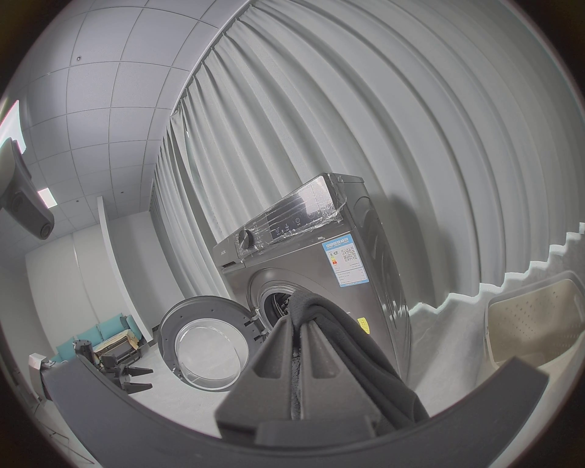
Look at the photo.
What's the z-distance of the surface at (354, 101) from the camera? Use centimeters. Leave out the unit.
62
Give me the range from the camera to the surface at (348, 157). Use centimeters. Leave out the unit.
75
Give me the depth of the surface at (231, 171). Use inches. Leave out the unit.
48
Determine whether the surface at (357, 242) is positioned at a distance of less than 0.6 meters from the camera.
Yep
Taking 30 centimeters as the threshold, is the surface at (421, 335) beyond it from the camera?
Yep
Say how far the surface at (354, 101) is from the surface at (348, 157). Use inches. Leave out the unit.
12
